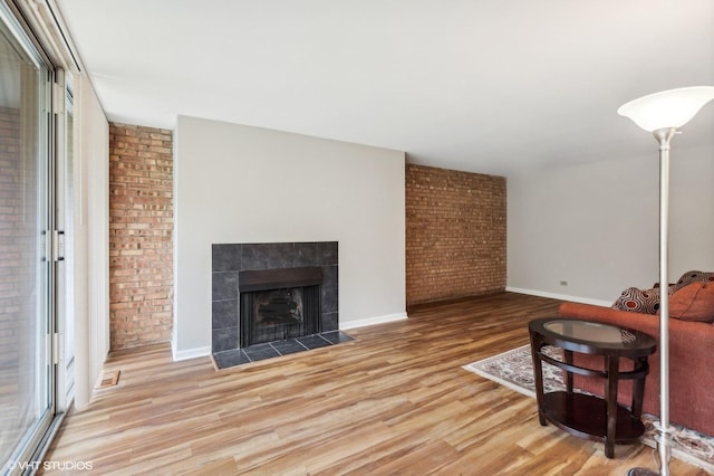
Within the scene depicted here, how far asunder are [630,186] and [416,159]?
11.4 feet

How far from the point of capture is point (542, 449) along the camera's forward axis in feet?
6.16

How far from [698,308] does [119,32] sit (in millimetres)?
3922

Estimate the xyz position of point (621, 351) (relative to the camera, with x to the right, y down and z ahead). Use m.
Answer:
(1.41, 0.60, 1.73)

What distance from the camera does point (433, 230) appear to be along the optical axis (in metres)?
5.82

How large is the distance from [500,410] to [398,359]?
3.57ft

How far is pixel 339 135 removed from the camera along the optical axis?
3.93 meters

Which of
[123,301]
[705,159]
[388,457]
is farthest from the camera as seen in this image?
[705,159]

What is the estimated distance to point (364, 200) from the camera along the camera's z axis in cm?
436

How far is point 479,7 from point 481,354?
2938mm

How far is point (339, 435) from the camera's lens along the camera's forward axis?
2.02 metres

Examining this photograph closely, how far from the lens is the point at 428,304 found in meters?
5.65

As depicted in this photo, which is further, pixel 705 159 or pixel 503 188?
pixel 503 188

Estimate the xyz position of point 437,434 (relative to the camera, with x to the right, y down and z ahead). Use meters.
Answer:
(0.50, 1.22, 2.02)

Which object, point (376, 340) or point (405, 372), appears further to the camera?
point (376, 340)

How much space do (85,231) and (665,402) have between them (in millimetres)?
3690

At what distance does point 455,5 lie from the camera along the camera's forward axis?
1.67 metres

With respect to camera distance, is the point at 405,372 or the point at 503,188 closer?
the point at 405,372

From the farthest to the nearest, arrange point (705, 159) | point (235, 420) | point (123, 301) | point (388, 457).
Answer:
point (705, 159) → point (123, 301) → point (235, 420) → point (388, 457)

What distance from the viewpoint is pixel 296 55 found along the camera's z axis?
7.04 ft

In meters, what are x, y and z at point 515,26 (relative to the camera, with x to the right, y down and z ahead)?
(0.90, -1.20, 1.84)

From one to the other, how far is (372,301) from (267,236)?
1.69 metres

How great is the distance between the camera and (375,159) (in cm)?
443
